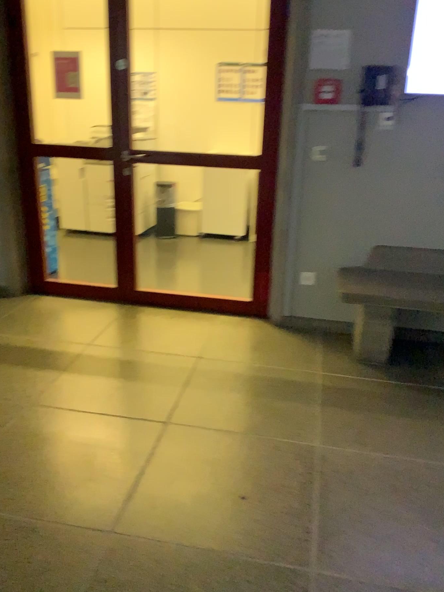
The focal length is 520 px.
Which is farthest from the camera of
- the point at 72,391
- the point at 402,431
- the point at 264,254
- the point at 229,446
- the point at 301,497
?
the point at 264,254

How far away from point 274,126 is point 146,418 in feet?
6.41

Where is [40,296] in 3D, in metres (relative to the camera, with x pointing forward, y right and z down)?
(3.87, -1.34, 0.00)

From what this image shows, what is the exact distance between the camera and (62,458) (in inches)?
85.0

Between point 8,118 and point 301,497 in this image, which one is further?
point 8,118

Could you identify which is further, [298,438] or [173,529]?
[298,438]

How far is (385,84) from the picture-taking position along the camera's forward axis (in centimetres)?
290

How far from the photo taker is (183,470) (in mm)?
2126

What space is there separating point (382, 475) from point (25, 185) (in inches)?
117

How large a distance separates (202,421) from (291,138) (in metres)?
1.78

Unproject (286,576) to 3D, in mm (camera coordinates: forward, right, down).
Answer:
(1664, 204, 885)

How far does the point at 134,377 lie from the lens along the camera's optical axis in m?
2.81

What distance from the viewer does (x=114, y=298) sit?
12.6 feet

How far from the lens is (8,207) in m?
3.73

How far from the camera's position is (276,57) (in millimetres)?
3141

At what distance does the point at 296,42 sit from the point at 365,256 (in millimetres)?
1346

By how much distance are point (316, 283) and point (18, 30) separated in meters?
2.56

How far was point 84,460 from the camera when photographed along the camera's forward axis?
7.05 feet

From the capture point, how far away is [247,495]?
2006mm

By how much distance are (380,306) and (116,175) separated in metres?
1.93

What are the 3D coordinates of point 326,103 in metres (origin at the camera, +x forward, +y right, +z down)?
(3.05, 0.61, -1.13)

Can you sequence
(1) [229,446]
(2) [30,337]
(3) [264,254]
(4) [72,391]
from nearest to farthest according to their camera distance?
(1) [229,446] → (4) [72,391] → (2) [30,337] → (3) [264,254]

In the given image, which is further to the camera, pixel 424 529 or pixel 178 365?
pixel 178 365
